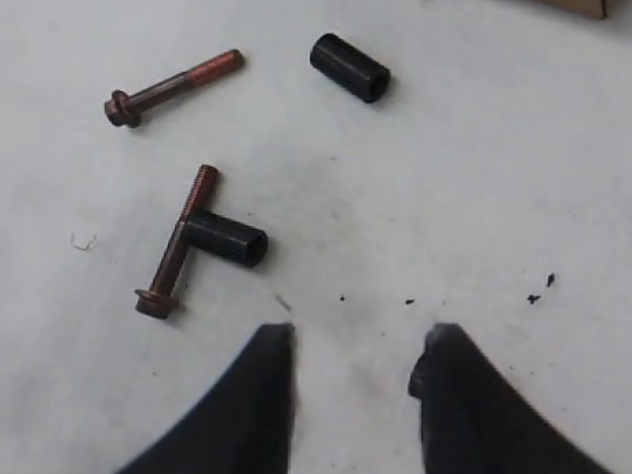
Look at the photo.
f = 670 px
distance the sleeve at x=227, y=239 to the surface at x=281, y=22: 111 millimeters
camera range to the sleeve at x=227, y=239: 301 millimeters
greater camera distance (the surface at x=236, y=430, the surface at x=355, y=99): the surface at x=355, y=99
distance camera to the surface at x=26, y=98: 388 millimeters
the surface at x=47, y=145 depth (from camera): 375 millimeters
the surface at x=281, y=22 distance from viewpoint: 327 millimeters
